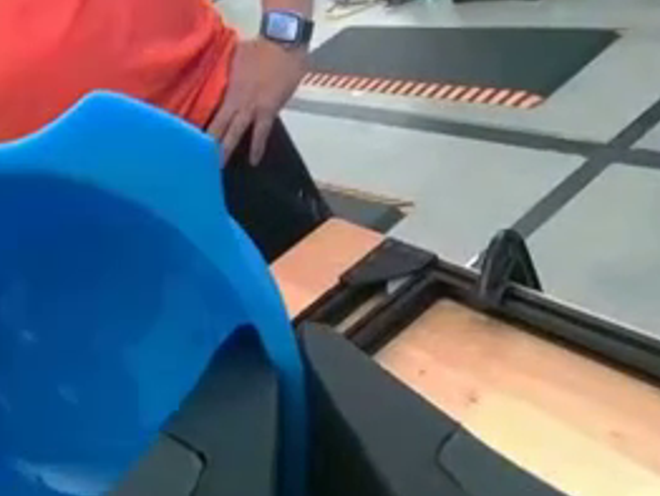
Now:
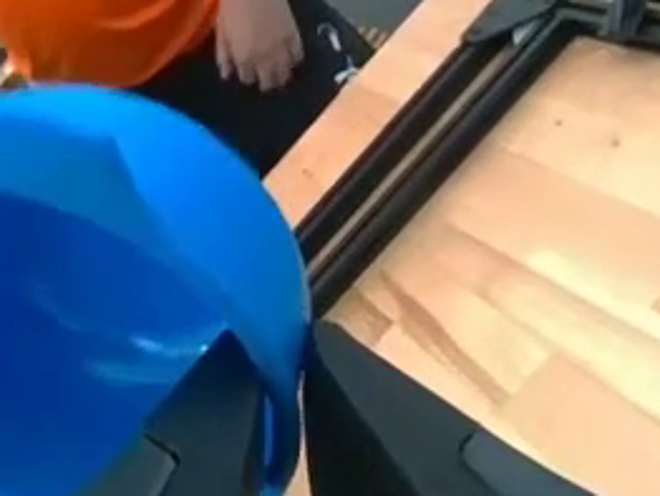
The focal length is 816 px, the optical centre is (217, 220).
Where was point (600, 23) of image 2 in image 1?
[467, 290]
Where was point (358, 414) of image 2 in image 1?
on the gripper
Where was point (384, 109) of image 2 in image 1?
hidden
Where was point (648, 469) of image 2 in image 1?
out of view
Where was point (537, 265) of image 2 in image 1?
out of view
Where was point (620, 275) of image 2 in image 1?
out of view
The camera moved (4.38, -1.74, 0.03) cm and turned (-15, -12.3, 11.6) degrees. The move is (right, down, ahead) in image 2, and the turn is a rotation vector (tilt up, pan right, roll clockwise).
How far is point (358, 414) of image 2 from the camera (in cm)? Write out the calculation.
In image 1: it moves with the camera, so can't triangulate
Depth ≈ 7.9 cm
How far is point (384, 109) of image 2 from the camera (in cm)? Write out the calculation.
In image 1: hidden, so can't triangulate
Depth ≈ 66.8 cm
